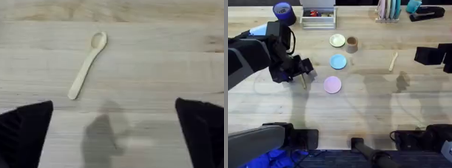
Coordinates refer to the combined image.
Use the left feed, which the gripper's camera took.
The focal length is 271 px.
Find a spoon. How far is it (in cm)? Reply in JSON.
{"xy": [87, 65], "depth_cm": 39.4}
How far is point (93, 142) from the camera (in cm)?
37.6
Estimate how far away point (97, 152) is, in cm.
37.3
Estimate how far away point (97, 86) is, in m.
0.391
